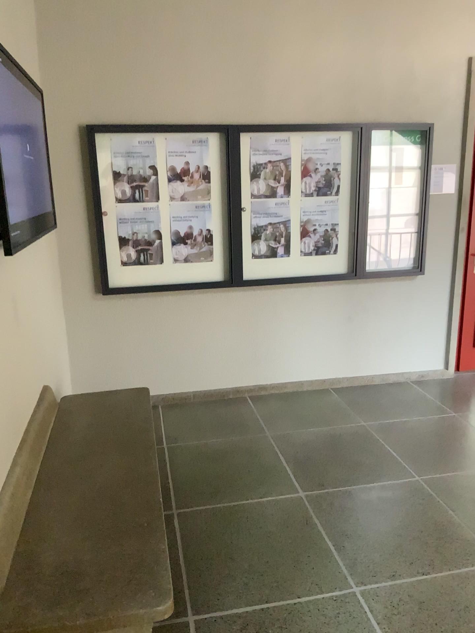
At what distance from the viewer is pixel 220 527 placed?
255 centimetres

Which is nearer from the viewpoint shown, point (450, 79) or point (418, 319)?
point (450, 79)

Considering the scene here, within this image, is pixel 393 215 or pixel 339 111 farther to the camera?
pixel 393 215

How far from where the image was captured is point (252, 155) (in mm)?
3734

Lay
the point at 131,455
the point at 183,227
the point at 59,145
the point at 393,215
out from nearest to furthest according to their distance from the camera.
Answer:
the point at 131,455, the point at 59,145, the point at 183,227, the point at 393,215

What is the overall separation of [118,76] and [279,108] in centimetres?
110

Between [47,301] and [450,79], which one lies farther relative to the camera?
[450,79]

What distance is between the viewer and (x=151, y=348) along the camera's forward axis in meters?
3.91

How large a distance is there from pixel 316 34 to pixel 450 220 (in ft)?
5.62

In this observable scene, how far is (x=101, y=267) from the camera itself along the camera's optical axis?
12.0 feet

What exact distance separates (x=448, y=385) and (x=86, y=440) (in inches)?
115

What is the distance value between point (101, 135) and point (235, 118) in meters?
0.91

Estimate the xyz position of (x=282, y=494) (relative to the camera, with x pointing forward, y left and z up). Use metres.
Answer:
(2.81, -0.24, -0.98)

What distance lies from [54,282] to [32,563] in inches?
80.8

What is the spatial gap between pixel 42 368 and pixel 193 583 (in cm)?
127

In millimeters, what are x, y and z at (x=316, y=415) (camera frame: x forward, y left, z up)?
(3732, -567, -749)

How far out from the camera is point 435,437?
3.36 m

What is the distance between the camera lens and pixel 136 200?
11.9 ft

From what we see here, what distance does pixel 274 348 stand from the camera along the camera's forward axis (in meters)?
4.11

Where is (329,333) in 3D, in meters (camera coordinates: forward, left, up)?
(4.17, -0.73, -0.19)

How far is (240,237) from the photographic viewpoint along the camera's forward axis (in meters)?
3.85

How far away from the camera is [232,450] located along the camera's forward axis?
3279 mm

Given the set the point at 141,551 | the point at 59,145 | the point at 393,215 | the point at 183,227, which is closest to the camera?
the point at 141,551
